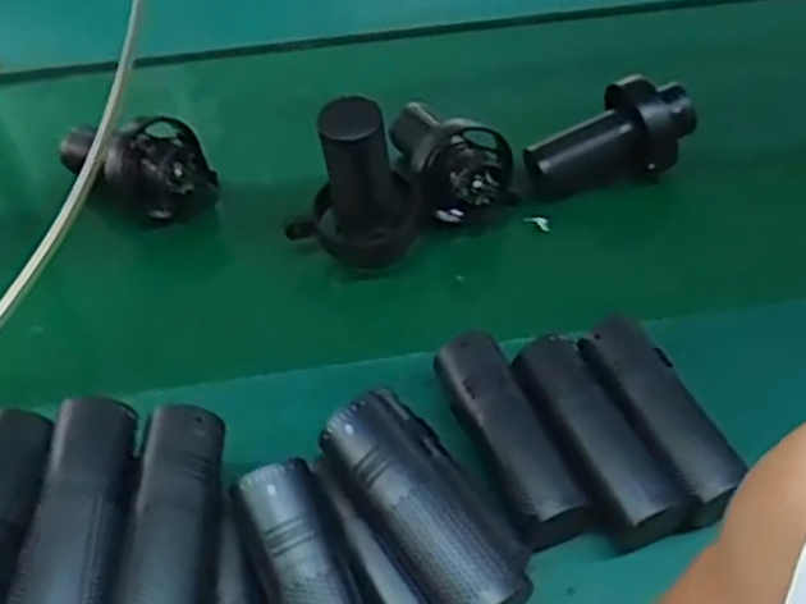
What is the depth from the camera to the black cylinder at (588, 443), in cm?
63.2
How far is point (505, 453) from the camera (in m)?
0.61
